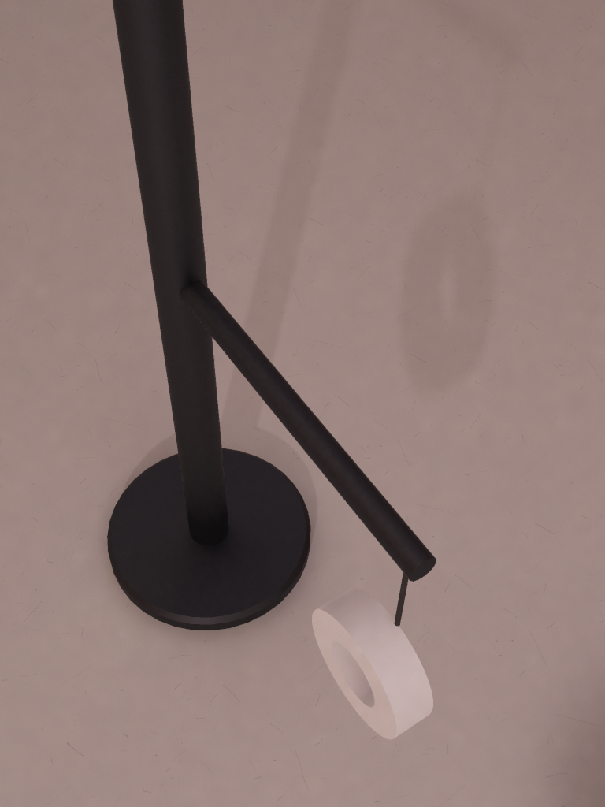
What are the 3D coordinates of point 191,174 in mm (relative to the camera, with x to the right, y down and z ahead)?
(-44, -91, 427)

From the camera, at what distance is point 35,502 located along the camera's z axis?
2.243ft

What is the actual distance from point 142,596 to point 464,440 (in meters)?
0.236

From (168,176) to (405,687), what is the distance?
22.4cm

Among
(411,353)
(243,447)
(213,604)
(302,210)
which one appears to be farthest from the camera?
(302,210)

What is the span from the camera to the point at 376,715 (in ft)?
1.500

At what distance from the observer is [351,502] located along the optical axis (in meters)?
0.406

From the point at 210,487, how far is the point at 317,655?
11.8 cm

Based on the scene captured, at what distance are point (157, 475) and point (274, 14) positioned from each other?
531 millimetres

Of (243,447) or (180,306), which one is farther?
(243,447)

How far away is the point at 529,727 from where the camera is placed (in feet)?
1.963

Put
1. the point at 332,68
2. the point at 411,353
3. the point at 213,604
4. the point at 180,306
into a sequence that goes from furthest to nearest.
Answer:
the point at 332,68, the point at 411,353, the point at 213,604, the point at 180,306

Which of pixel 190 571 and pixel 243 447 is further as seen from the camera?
pixel 243 447

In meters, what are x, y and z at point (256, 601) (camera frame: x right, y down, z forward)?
(-0.027, 0.116, 0.628)

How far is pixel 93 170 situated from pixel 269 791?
0.520m

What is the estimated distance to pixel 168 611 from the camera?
2.046 ft

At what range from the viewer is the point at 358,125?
0.913m

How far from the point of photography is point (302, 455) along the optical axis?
70.7cm

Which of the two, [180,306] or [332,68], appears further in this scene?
[332,68]

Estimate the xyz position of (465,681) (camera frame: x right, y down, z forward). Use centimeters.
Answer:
(9.3, 15.8, 61.4)

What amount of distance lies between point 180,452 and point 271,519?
105 millimetres

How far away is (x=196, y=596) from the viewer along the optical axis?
630 mm

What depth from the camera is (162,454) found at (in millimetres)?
707
